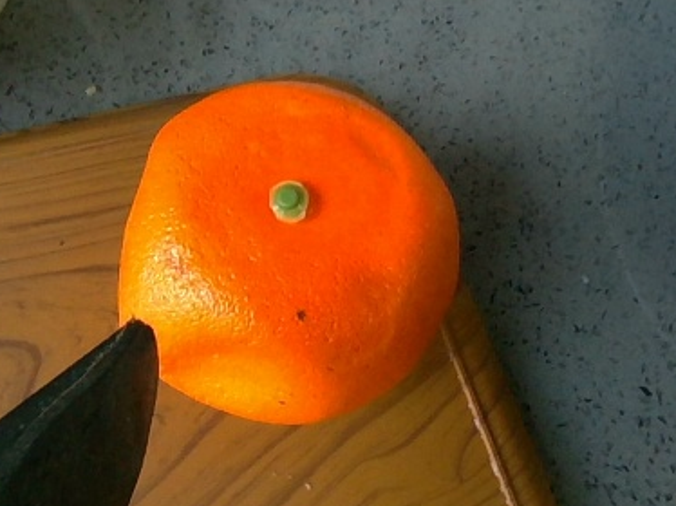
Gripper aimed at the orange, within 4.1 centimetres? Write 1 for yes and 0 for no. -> 1
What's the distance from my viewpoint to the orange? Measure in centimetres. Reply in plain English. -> In camera coordinates, the orange has a depth of 13.3 centimetres.
